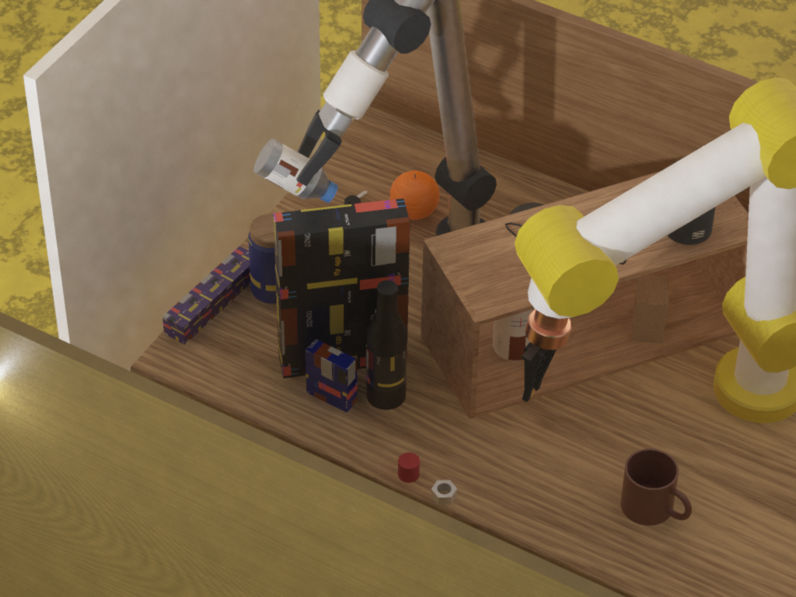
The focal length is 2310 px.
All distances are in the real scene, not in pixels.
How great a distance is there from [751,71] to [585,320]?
1.98 meters

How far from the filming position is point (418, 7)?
3.24 metres

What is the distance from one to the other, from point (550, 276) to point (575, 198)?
0.45m

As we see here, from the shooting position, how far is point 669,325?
3.58m

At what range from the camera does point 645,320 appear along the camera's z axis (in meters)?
3.52

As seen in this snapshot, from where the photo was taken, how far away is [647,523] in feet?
10.85

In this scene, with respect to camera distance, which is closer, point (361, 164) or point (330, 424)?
point (330, 424)

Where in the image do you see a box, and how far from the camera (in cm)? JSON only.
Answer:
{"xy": [336, 275], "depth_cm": 336.2}

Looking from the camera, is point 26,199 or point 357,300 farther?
point 26,199

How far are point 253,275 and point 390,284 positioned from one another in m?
0.34

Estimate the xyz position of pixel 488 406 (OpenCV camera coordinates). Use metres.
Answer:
(0.135, 0.162, 3.454)

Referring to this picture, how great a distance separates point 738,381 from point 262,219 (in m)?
0.76

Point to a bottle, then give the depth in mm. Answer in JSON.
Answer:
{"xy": [386, 351], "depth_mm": 3367}

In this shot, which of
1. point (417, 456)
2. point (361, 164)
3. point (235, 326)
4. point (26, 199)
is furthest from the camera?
point (26, 199)

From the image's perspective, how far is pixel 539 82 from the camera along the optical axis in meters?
3.70

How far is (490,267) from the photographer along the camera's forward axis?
11.080 feet

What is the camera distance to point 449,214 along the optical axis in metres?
3.64

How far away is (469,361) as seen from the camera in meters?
3.37

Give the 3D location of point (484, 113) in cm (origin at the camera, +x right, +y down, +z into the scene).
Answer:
(14.3, -30.4, 380.8)
